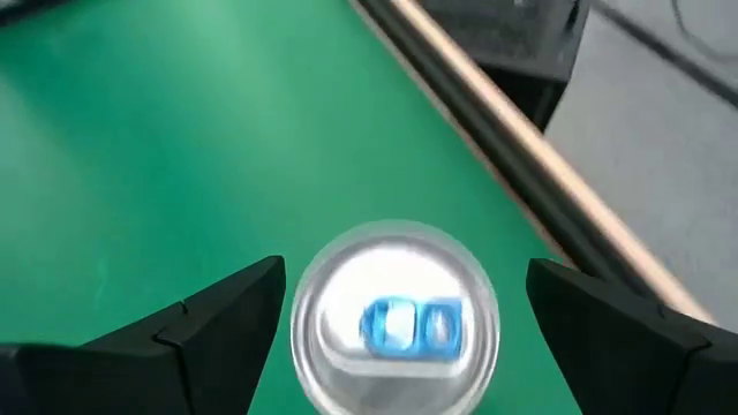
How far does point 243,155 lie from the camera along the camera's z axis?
29.3cm

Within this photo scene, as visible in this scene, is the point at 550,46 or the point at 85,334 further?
the point at 550,46

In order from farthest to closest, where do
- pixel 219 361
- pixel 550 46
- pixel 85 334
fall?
pixel 550 46, pixel 85 334, pixel 219 361

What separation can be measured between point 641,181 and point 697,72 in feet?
1.934

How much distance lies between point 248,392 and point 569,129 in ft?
4.769

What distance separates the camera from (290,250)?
0.252 m

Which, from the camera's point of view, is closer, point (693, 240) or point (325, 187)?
point (325, 187)

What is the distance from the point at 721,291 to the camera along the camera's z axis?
39.18 inches

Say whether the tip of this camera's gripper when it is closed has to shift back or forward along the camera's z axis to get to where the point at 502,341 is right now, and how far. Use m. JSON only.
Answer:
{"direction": "forward", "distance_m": 0.105}

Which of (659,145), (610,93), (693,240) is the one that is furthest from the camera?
(610,93)

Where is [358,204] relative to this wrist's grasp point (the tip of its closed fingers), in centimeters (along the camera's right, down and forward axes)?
(-2.2, -2.2, 15.6)

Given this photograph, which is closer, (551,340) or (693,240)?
(551,340)

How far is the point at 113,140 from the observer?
311mm

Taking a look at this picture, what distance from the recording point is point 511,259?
23.6cm

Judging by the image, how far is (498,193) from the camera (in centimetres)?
26.0

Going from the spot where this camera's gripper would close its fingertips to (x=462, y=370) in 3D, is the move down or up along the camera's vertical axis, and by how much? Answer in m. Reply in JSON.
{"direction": "down", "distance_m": 0.020}

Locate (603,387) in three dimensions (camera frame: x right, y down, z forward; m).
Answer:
(0.048, 0.037, 0.077)

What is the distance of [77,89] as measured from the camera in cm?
34.4

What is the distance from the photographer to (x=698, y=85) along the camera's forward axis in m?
1.350

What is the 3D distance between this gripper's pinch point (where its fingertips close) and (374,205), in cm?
15.6

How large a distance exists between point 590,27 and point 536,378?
5.916ft

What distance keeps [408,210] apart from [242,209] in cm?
11.9

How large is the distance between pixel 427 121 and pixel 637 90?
1.467 m

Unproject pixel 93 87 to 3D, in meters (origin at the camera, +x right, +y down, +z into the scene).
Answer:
(-0.259, -0.113, 0.343)

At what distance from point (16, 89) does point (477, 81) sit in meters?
0.424

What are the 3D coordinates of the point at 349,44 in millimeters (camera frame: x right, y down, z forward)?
(-22, -152, 343)

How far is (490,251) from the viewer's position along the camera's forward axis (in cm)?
24.0
